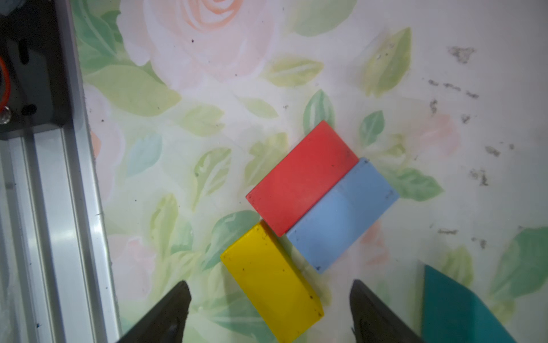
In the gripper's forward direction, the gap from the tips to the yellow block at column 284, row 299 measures 6 mm.
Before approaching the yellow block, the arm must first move 8 mm to the right and 17 mm down.
